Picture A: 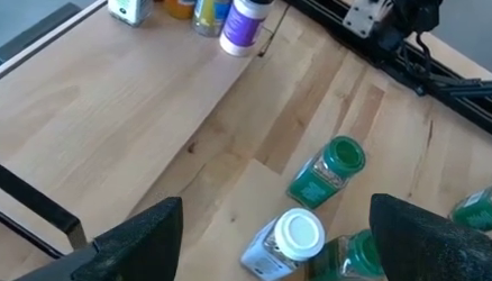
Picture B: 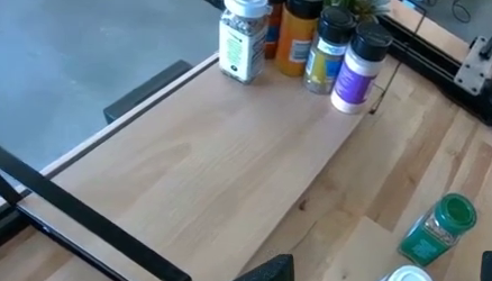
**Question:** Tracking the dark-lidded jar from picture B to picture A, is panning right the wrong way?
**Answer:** Yes

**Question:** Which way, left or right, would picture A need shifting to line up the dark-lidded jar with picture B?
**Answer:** Right

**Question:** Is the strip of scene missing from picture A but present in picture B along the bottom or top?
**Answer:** Top

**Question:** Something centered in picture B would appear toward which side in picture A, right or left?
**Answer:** Left

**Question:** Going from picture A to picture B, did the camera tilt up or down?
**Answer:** Up

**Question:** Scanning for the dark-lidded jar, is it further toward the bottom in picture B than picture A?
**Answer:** Yes

